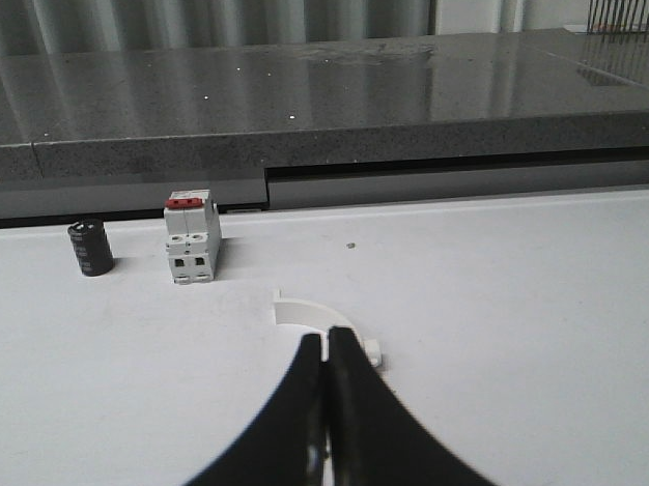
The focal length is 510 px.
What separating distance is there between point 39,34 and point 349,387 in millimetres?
1168

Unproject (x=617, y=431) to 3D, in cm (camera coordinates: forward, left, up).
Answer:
(30.8, -17.3, -11.1)

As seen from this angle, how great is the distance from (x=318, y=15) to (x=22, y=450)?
934 mm

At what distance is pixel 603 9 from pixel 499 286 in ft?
2.811

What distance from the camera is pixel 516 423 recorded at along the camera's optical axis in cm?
31.6

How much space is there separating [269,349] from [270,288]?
0.261 feet

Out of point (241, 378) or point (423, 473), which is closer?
point (423, 473)

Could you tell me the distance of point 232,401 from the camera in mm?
341

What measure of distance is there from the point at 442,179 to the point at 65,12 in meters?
0.845

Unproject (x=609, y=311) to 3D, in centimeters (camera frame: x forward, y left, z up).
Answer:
(40.7, -22.4, -5.4)

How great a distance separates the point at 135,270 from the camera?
486 millimetres

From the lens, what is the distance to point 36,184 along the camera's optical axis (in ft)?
1.811

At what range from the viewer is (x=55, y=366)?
0.377m

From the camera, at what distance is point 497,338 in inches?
15.13

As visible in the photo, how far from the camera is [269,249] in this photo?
513 millimetres

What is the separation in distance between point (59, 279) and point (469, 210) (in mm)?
423

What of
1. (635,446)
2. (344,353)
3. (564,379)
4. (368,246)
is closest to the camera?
(344,353)

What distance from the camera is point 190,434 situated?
1.046 feet

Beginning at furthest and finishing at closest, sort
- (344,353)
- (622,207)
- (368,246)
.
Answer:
1. (622,207)
2. (368,246)
3. (344,353)

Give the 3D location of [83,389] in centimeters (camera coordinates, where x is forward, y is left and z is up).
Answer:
(35.7, 16.6, -10.0)

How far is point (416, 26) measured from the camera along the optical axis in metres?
1.066

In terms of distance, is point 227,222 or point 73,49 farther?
point 73,49
